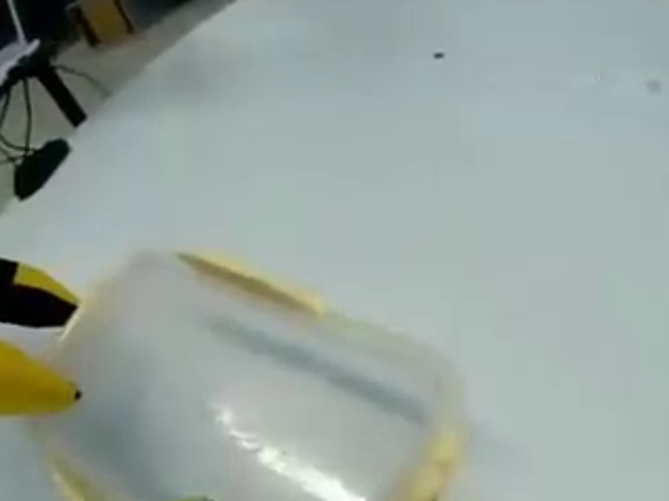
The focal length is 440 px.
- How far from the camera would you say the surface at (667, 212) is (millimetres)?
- Roughly 221 millimeters from the viewpoint.
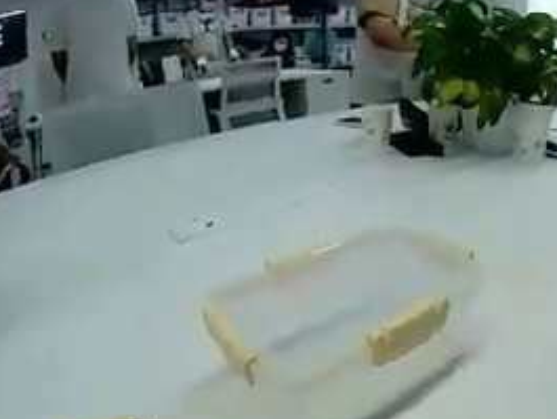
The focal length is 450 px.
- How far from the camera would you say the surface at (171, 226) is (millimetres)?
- Roughly 604 millimeters from the viewpoint.
